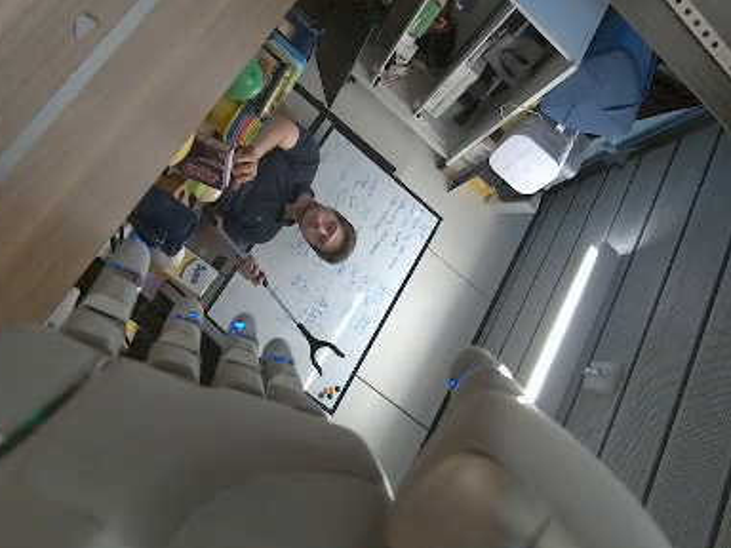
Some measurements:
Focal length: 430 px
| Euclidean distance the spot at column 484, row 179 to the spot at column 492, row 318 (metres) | 0.65 |
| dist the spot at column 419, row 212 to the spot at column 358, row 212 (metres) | 0.30 |
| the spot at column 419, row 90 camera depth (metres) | 2.15 |
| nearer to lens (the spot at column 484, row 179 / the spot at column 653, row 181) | spot at column 653, row 181 |
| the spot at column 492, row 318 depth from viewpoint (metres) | 2.23 |
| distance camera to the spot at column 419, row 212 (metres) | 2.08 |
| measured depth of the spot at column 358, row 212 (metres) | 2.01 |
